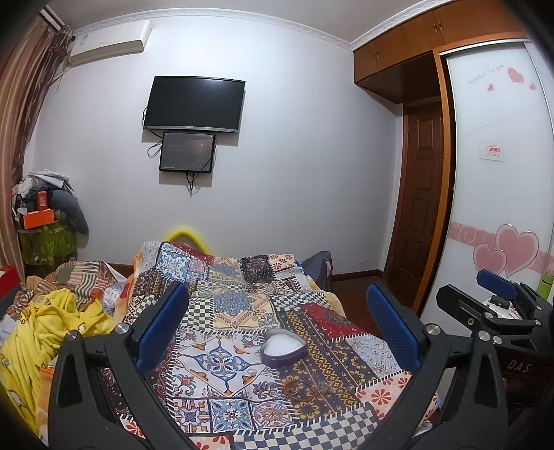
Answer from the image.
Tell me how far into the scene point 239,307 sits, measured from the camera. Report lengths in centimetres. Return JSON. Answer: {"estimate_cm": 54.7}
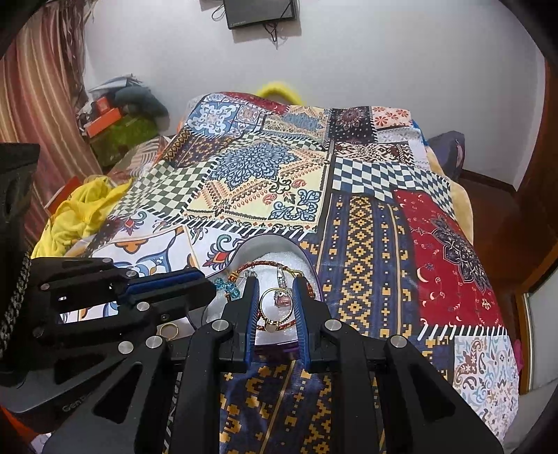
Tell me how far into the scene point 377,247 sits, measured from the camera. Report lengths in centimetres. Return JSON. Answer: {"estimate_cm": 18.1}
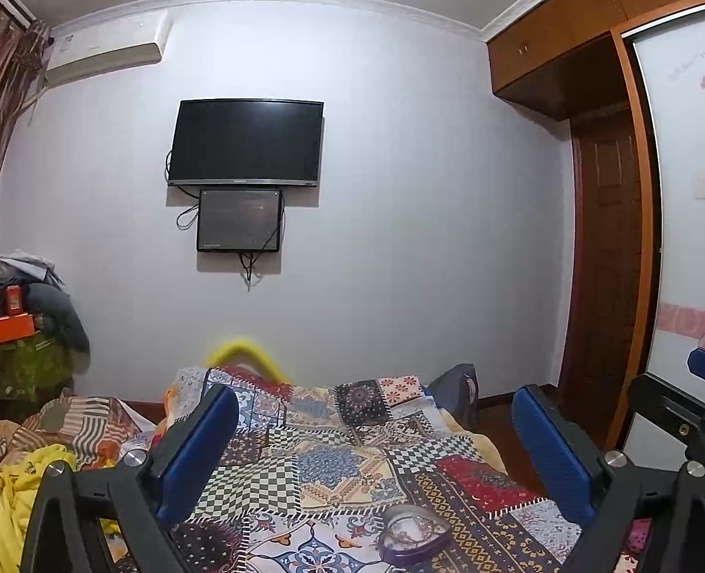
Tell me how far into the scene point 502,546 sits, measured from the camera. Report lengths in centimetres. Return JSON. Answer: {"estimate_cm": 30.9}
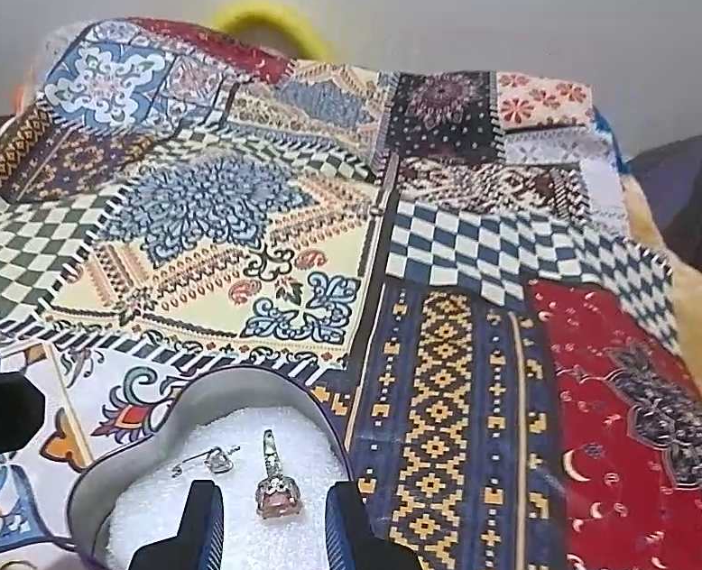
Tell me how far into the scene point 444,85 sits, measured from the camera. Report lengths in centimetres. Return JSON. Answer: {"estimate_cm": 68.4}
